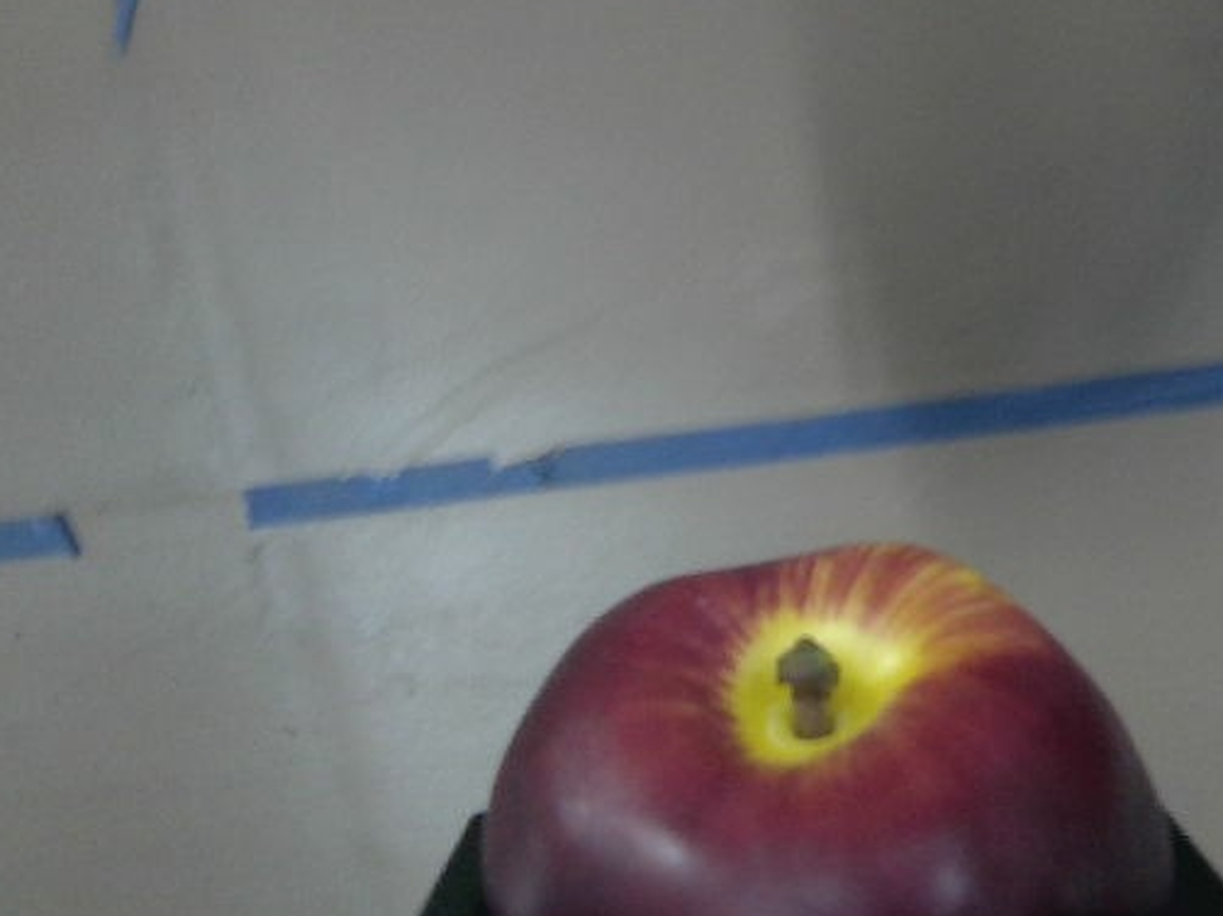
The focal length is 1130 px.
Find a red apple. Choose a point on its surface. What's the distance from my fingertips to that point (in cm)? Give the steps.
Where the fingertips would meet: at (809, 846), depth ≈ 16.0 cm
Red apple: at (822, 785), depth ≈ 12.8 cm
Ahead = object depth − fingertip depth = 12.8 − 16.0 = -3.2 cm
Right of the fingertips ≈ -0.1 cm
Down from the fingertips ≈ -1.9 cm
Distance = √(ahead² + right² + down²) = √((-3.2)² + (-0.1)² + (-1.9)²) = 3.7 cm
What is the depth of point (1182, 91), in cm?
22.9
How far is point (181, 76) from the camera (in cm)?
23.3
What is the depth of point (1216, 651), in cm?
26.8
